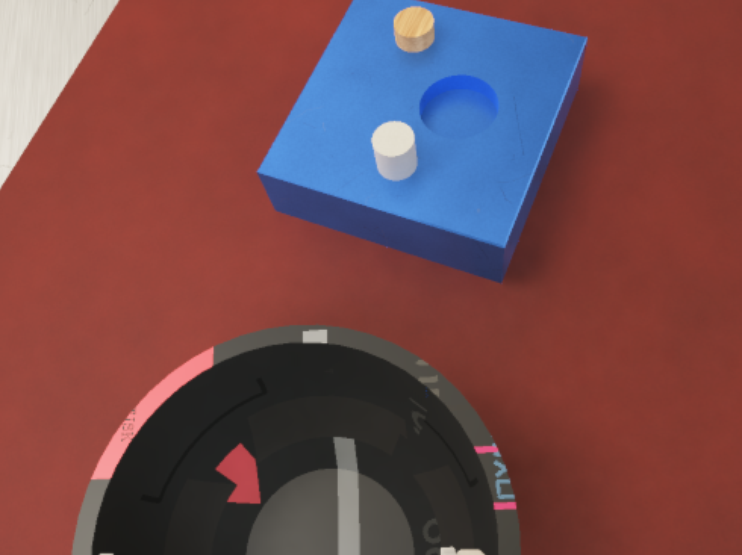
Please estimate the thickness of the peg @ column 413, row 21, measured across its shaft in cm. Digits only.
1.2

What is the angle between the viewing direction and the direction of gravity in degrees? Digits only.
27

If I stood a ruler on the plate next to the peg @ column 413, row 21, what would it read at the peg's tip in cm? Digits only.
0.7

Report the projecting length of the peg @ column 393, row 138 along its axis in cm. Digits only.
1.2

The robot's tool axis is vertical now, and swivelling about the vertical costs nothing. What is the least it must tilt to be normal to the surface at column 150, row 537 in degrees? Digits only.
71

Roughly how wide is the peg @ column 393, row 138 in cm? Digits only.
1.2

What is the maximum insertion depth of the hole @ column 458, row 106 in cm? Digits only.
0.6

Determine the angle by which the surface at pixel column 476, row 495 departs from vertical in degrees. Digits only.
14

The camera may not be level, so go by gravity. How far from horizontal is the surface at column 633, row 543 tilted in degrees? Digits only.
0

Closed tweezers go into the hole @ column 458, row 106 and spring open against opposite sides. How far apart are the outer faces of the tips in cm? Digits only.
2.4

